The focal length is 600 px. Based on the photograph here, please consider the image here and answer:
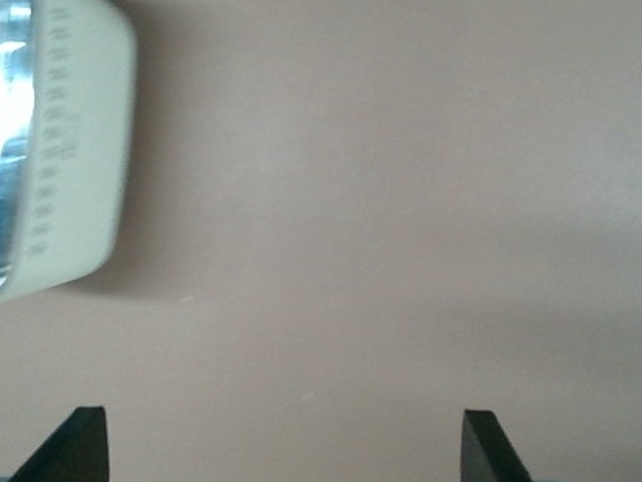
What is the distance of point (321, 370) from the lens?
0.543 meters

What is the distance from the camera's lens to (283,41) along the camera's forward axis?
521 millimetres

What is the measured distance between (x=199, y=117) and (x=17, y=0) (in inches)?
7.59

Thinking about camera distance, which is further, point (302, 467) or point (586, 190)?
point (302, 467)

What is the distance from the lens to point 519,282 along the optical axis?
0.522 meters

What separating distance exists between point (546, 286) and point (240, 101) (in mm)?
312

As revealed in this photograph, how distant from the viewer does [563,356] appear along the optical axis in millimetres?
525

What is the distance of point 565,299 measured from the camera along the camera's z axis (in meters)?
0.521

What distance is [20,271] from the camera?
39.6cm

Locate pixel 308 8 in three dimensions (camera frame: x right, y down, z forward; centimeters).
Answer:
(-1.1, -20.3, 51.7)

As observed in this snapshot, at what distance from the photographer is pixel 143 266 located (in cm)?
54.9

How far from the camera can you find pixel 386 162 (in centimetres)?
52.3

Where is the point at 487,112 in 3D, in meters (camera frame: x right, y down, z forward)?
(0.143, -0.110, 0.512)

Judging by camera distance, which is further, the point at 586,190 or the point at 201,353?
the point at 201,353

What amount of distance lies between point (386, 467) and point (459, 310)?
0.156 meters

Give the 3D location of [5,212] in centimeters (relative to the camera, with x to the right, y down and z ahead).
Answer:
(-19.8, -1.8, 37.6)

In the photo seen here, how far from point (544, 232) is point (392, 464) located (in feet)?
0.805

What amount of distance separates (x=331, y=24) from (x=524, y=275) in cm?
27.5

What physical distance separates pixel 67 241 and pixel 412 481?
0.359 metres

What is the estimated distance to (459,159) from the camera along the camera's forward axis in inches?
20.38

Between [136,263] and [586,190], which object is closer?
[586,190]
